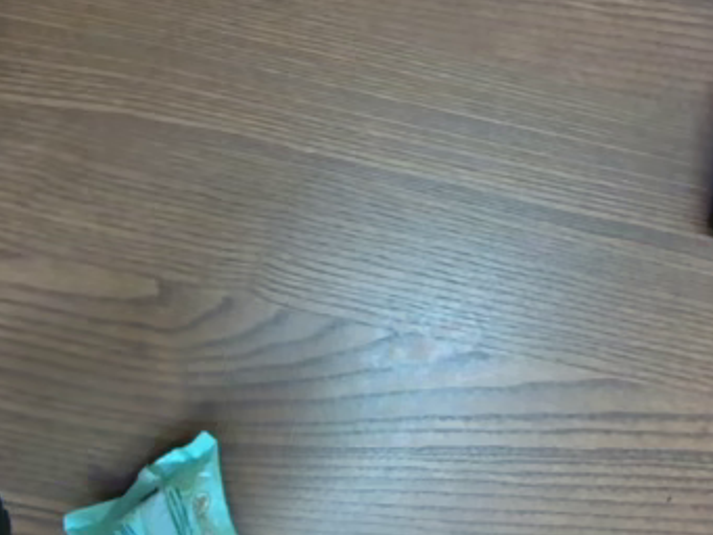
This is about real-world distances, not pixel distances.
Operator: Report the point-to-point distance between the spot at pixel [346, 356] and the spot at pixel [425, 210].
Robot: about 9.6 cm
Operator: Give an estimate of the distance between the spot at pixel [90, 396] and the spot at pixel [17, 128].
Robot: about 15.1 cm
Operator: What's the depth to the spot at pixel [65, 362]?
Robot: about 35.8 cm
Operator: How far away does the spot at pixel [90, 396] sit from the point where this was shot?
Robot: about 35.7 cm
Operator: Estimate how far from the lens the spot at pixel [387, 199] is.
Robot: about 39.3 cm
Operator: Camera-to-spot at pixel [346, 356] range?
Robot: about 37.7 cm
Operator: Estimate the distance between the camera and the spot at pixel [425, 210].
Robot: about 39.5 cm
